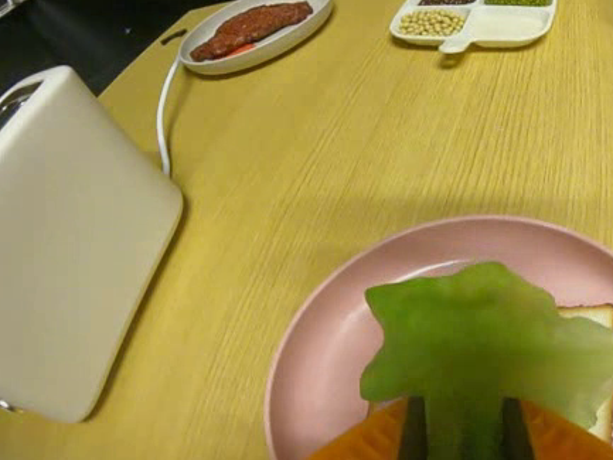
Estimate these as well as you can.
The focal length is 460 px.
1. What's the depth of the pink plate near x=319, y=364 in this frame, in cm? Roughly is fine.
22 cm
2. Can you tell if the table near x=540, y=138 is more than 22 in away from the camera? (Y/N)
N
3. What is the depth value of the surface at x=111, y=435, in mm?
285 mm
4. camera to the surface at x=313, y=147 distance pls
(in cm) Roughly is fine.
37 cm
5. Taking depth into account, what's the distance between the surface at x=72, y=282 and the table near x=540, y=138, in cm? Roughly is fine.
33 cm
